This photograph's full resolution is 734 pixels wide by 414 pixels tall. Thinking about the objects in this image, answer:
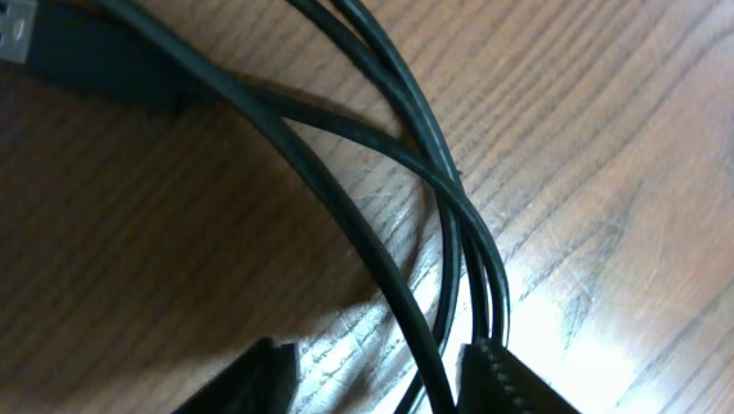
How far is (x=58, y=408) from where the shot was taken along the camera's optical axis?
99mm

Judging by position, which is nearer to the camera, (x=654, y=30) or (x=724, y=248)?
(x=654, y=30)

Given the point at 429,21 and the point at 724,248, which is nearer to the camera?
the point at 429,21

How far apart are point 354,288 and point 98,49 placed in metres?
0.079

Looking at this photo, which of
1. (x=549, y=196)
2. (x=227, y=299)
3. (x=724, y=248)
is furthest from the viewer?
(x=724, y=248)

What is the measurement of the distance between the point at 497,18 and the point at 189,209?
94 mm

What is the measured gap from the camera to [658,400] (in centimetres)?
15.3

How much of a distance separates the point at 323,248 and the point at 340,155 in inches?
0.96

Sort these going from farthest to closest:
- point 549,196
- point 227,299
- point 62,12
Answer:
point 549,196, point 227,299, point 62,12

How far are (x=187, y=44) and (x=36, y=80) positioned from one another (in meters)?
0.032

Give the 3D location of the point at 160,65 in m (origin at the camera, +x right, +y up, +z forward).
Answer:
(-0.043, 0.030, 0.089)

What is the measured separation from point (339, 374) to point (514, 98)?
0.092 metres

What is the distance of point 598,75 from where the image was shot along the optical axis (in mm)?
124

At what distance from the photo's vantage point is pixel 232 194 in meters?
0.102

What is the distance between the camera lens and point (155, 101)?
90 mm

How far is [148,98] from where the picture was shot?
9.0 cm

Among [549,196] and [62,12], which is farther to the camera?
[549,196]

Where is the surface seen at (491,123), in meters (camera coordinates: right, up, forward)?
(0.035, 0.023, 0.117)

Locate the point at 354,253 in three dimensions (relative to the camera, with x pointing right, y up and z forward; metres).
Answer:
(-0.003, -0.012, 0.112)

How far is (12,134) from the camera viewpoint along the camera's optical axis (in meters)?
0.089

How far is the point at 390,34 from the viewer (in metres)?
0.106

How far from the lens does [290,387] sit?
4.14 inches

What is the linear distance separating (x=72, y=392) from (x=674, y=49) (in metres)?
0.194
